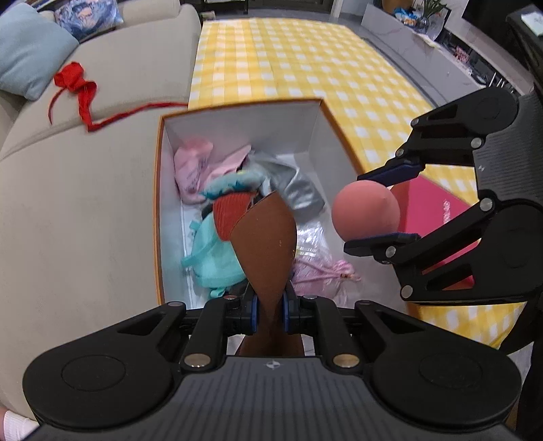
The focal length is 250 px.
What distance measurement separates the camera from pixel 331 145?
31.7 centimetres

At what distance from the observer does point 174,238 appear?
0.275 m

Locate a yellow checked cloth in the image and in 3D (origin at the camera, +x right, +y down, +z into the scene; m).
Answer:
[305,60], at (0.091, -0.451, 0.578)

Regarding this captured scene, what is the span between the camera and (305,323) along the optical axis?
10.0cm

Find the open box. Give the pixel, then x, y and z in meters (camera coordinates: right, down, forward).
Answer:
[326,112], at (0.071, -0.152, 0.306)

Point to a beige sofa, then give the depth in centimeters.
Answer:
(85, 203), 32.5 centimeters

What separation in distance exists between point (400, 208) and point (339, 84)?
0.434 m

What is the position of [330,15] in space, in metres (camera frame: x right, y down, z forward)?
(0.643, -2.349, 2.025)

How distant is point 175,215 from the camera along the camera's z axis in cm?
30.8

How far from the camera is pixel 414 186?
0.846 ft

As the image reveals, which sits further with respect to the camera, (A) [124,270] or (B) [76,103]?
(B) [76,103]

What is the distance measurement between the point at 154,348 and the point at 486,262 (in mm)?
130

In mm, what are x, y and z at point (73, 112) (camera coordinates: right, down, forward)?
(-464, -268, 409)

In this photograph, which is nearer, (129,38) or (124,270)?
(124,270)

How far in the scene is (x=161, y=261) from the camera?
0.209 m

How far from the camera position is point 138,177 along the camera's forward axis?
14.09 inches

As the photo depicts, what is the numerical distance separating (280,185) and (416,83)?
73.62 inches

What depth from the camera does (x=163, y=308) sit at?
0.092m

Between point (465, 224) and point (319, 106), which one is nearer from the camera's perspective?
point (465, 224)

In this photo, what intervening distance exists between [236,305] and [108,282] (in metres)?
0.264
